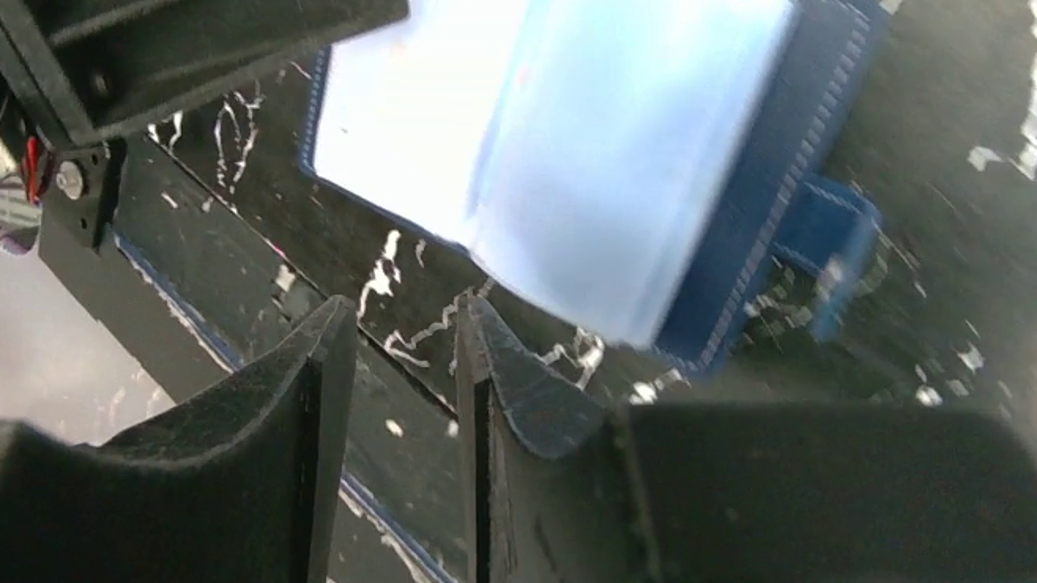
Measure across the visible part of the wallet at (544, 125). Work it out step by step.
Physical size ≈ 17.1 cm
Opposite edges: (315, 68), (874, 208)
Size in pixels = √((874 - 315)² + (208 - 68)²) = 576 px
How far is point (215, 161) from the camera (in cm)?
29.1
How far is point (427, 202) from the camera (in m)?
0.22
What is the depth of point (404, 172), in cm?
22.2
